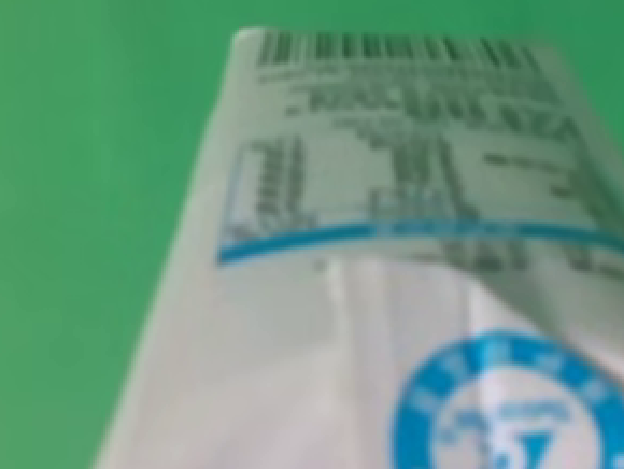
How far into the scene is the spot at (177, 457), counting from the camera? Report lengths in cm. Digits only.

7.3

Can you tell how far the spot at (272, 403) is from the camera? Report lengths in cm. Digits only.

7.3

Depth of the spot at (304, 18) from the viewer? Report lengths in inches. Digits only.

11.3

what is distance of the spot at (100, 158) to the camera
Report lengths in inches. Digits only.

11.9

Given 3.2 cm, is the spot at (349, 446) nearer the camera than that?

no

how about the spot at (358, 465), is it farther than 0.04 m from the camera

yes

